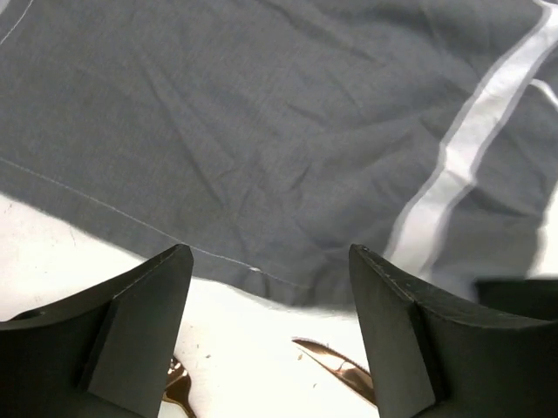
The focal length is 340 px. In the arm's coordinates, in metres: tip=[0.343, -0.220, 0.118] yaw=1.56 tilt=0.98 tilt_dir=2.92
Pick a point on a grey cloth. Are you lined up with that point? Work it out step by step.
Grey cloth: pixel (266, 134)
Where the gripper would land if it went straight down: (233, 244)
Offset right in the image ≈ 0.025 m
Offset up in the image ≈ 0.083 m
Image right, in the arm's axes = (cos(yaw), sin(yaw)) = (cos(1.56), sin(1.56)) = (0.011, 1.000)
Image up, in the arm's axes = (-sin(yaw), cos(yaw)) = (-1.000, 0.011)
Move = offset right * image right + offset up * image up = 0.025 * (0.011, 1.000) + 0.083 * (-1.000, 0.011) = (-0.083, 0.026) m
Target = tip + move = (0.343, -0.220) + (-0.083, 0.026) = (0.260, -0.194) m
Length of the move = sqrt((-0.083)^2 + 0.026^2) = 0.087 m
Lined up (within 0.02 m)? 0.087 >= 0.02, so no
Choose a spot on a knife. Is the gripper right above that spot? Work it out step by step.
Knife: pixel (353, 374)
Where the gripper would land if it went straight down: (233, 244)
Offset right in the image ≈ 0.099 m
Offset up in the image ≈ -0.108 m
Image right, in the arm's axes = (cos(yaw), sin(yaw)) = (cos(1.56), sin(1.56)) = (0.011, 1.000)
Image up, in the arm's axes = (-sin(yaw), cos(yaw)) = (-1.000, 0.011)
Move = offset right * image right + offset up * image up = 0.099 * (0.011, 1.000) + (-0.108) * (-1.000, 0.011) = (0.109, 0.098) m
Target = tip + move = (0.343, -0.220) + (0.109, 0.098) = (0.452, -0.122) m
Length of the move = sqrt(0.109^2 + 0.098^2) = 0.147 m
Lined up (within 0.02 m)? 0.147 >= 0.02, so no
